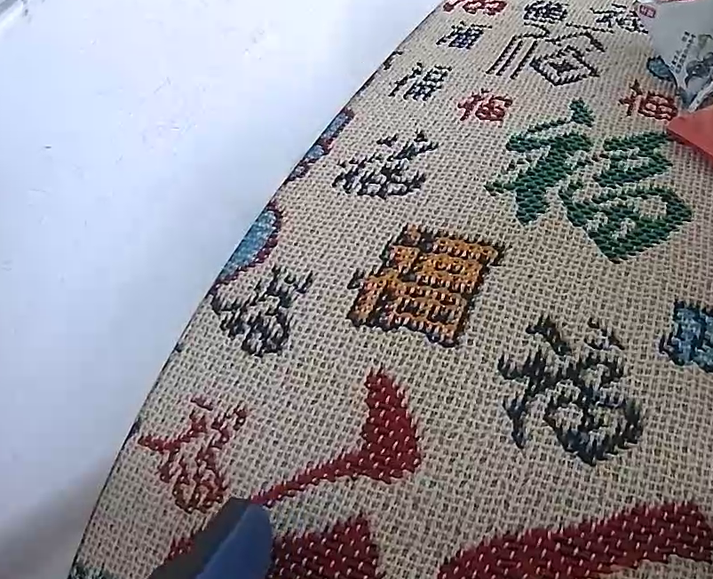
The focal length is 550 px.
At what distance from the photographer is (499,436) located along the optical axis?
11.3 centimetres

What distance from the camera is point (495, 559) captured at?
9.7 cm

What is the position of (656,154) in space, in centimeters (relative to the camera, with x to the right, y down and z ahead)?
(9.5, -4.7, 15.5)

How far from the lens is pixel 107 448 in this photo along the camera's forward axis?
5.07 inches

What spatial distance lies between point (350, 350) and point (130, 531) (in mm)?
74

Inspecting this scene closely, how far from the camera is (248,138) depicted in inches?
6.16

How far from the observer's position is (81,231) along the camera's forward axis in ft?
0.362

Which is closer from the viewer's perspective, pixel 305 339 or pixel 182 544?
pixel 182 544

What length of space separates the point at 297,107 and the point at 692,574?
6.73 inches

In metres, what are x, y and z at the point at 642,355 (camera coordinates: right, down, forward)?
(0.067, 0.015, 0.116)

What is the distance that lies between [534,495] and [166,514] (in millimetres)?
87

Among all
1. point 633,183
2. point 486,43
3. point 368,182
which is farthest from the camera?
point 486,43

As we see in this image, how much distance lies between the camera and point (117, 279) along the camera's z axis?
0.124m

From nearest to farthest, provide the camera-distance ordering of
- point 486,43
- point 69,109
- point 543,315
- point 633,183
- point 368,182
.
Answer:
1. point 69,109
2. point 543,315
3. point 633,183
4. point 368,182
5. point 486,43

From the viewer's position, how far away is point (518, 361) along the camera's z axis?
0.403 ft

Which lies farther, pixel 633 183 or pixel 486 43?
pixel 486 43

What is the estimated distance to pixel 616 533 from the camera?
0.307 feet

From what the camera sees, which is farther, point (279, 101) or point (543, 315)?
point (279, 101)

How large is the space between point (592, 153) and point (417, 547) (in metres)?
0.131

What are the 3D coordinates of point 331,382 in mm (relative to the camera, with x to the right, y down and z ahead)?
(-6, 22, 131)

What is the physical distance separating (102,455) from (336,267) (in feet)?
0.267

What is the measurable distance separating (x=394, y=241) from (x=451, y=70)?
0.308 feet

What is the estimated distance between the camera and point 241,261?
163 mm
